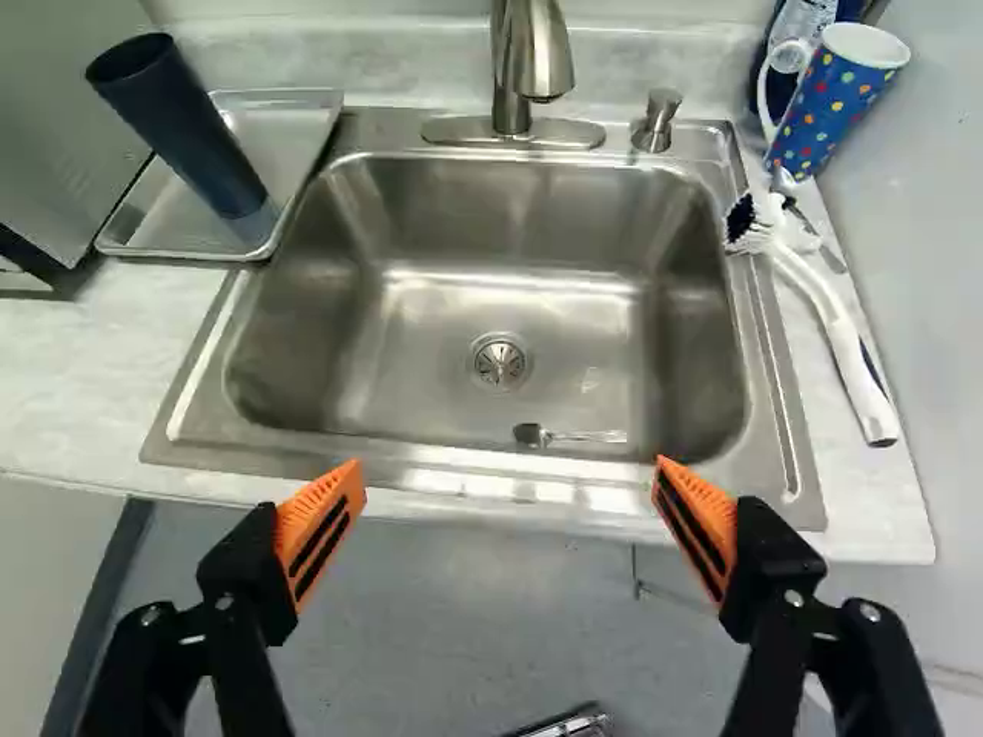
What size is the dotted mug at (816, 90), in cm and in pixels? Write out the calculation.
Actual span ~ 12.4 cm
Edge pixels: (769, 51), (856, 123)
Apparent span = sqrt((856 - 769)**2 + (123 - 51)**2) = 113 px
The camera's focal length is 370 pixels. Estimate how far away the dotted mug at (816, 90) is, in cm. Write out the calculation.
Distance = focal length * actual span / apparent span = 370 * 12.4 / 113 = 40.6 cm
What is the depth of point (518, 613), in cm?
104.7
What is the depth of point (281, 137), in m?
0.535
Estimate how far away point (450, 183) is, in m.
0.543
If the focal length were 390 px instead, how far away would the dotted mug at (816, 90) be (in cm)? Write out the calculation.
Distance = focal length * actual span / apparent span = 390 * 12.4 / 113 = 42.8 cm
